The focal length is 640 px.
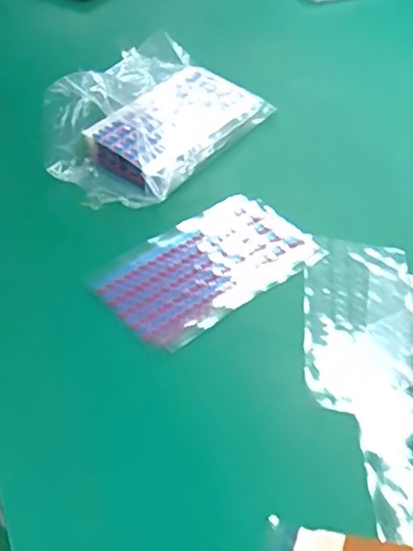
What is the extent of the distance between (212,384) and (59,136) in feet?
0.67

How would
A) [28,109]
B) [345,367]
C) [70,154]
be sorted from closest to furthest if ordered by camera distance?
[345,367] < [70,154] < [28,109]

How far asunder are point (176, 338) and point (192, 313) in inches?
0.83

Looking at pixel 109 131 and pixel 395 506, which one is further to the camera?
pixel 109 131

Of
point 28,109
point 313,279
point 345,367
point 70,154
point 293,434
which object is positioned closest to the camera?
point 293,434

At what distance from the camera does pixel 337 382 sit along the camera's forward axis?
348 mm

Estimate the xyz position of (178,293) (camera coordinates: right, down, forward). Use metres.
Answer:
(-0.017, 0.010, 0.375)

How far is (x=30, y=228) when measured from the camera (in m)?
0.40

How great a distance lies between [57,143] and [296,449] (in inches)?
9.93

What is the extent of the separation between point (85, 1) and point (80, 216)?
33.0 centimetres

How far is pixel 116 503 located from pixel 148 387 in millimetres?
57

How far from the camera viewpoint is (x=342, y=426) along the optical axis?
0.33 meters

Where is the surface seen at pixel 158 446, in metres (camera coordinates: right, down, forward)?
(-0.023, 0.080, 0.308)

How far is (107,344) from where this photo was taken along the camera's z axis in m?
0.34

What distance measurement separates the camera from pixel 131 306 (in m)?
0.36

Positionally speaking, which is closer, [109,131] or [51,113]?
[51,113]

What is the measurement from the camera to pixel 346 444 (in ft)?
1.07

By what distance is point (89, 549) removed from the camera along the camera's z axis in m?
0.28

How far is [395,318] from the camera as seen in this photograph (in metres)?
0.39

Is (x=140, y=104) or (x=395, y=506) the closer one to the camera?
(x=395, y=506)

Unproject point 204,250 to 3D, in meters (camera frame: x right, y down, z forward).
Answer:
(-0.002, -0.016, 0.402)

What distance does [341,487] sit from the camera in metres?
0.31

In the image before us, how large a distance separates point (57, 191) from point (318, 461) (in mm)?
232
